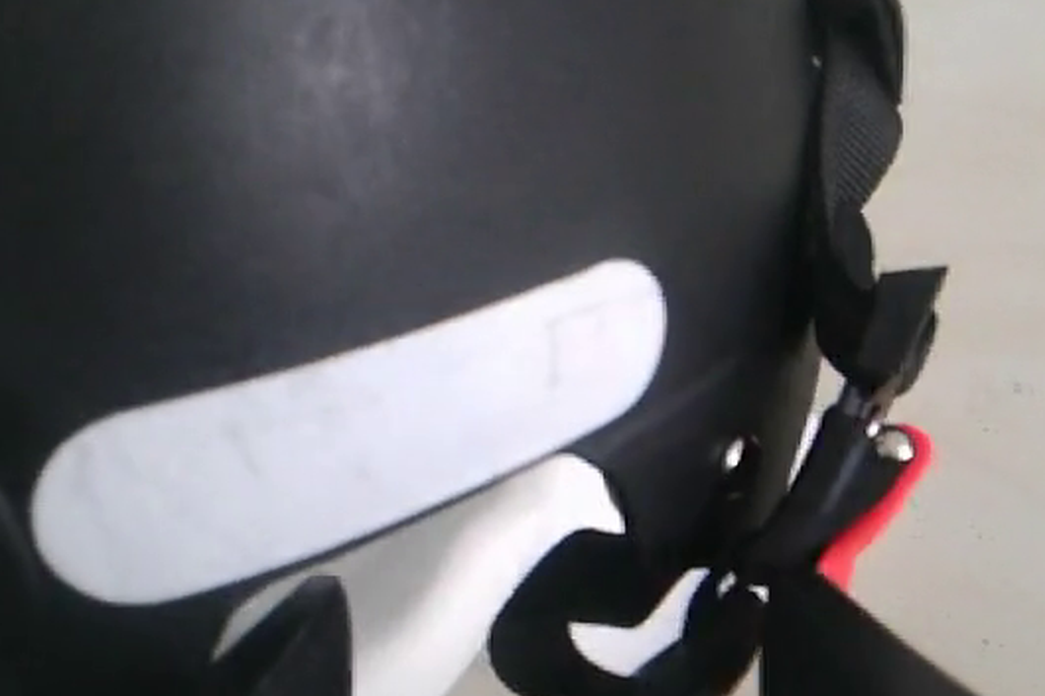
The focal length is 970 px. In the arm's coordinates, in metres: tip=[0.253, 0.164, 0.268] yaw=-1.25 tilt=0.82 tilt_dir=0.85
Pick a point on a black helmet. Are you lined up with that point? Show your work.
Black helmet: pixel (320, 142)
Going straight down, the gripper lands at: (902, 691)
Gap right in the image ≈ 0.007 m (as if seen from straight overhead; perspective puts the point's pixel left of the landing spot)
Gap up in the image ≈ 0.036 m
Image right, in the arm's axes = (cos(yaw), sin(yaw)) = (cos(-1.25), sin(-1.25)) = (0.315, -0.949)
Image up, in the arm's axes = (-sin(yaw), cos(yaw)) = (0.949, 0.315)
Move = gap right × image right + gap up × image up = 0.007 × (0.315, -0.949) + 0.036 × (0.949, 0.315) = (0.036, 0.005) m
Goal = tip + move = (0.253, 0.164) + (0.036, 0.005) = (0.289, 0.169) m
Distance to move = √(0.036² + 0.005²) = 0.036 m
Lined up (within 0.02 m)? 0.036 ≥ 0.02, so no
